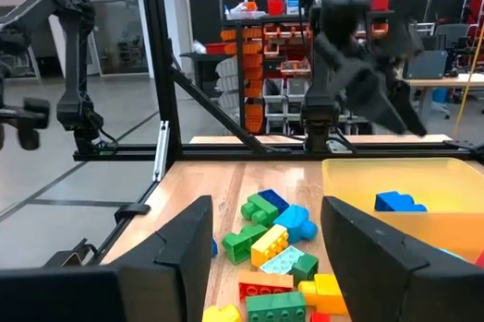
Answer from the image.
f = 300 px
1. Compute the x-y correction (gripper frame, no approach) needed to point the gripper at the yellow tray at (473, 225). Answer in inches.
Right by 11.6in, down by 6.6in.
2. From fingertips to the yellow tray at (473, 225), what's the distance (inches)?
16.4in.
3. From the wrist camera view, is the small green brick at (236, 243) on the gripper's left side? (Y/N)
Y.
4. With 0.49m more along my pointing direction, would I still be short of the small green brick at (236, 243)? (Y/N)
N.
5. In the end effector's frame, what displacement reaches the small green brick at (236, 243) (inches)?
Left by 0.7in, down by 7.9in, forward by 9.8in.
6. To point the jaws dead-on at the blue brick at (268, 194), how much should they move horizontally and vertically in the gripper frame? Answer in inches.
Right by 1.5in, down by 7.7in.
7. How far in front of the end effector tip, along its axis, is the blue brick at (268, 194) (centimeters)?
38.8cm.
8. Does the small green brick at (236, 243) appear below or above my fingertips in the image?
Below.
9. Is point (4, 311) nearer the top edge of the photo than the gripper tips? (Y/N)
N.
